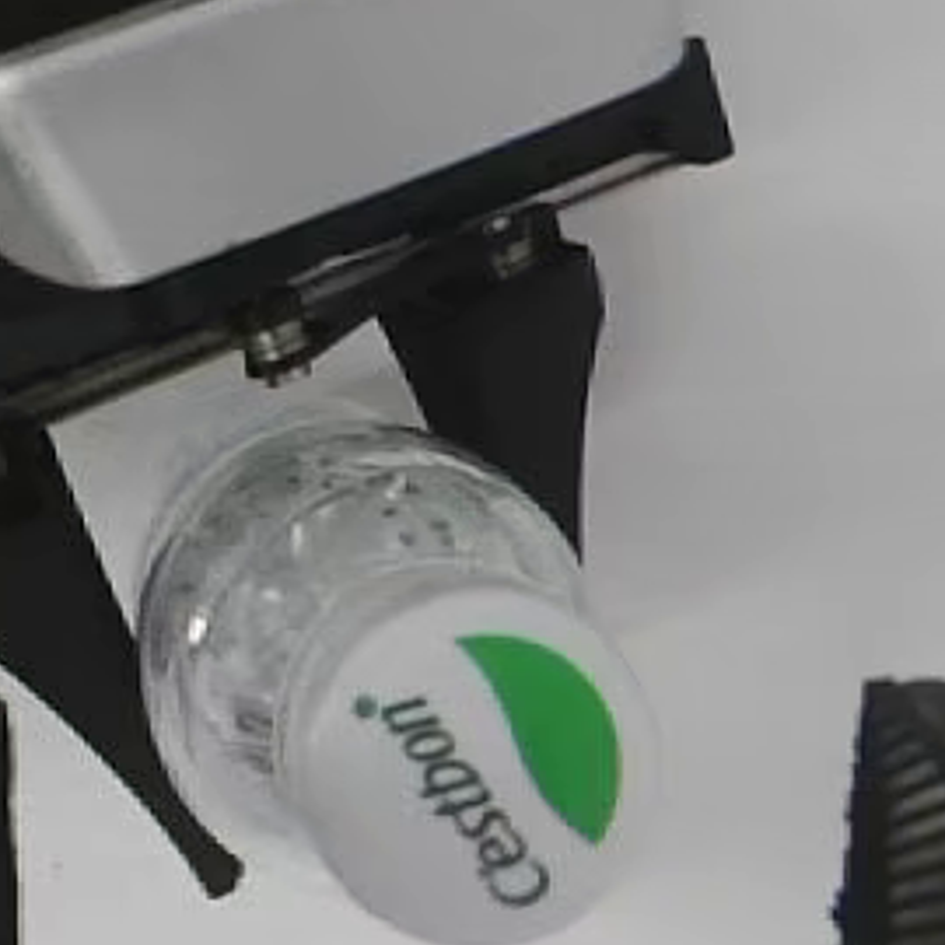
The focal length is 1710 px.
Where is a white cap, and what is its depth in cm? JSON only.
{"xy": [467, 747], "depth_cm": 14.0}
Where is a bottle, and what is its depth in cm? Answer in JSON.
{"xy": [390, 691], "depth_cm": 13.8}
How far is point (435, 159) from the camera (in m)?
0.152
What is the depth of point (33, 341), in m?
0.205
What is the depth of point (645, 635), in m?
0.325
